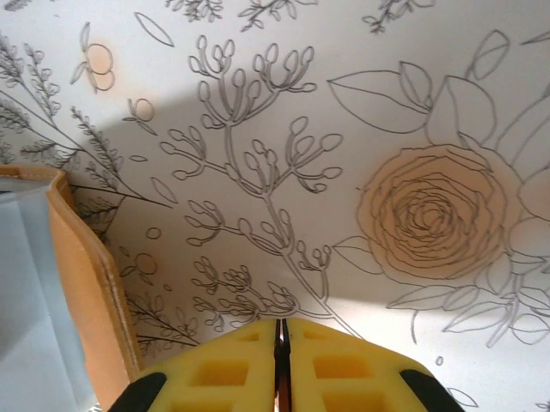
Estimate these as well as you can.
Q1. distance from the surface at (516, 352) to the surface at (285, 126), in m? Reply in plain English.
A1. Close to 0.092m.

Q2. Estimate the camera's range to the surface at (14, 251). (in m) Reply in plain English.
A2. That's 0.109m.

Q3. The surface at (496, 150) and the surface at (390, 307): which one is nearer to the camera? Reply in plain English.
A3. the surface at (496, 150)

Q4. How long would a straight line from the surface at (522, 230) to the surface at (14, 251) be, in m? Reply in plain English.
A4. ~0.151m

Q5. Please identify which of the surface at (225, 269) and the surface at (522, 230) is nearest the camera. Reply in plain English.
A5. The surface at (522, 230).

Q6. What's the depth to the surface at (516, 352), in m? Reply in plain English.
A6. 0.095m.

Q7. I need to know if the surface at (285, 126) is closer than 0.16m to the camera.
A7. Yes

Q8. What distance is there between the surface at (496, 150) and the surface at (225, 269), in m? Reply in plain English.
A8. My estimate is 0.085m.

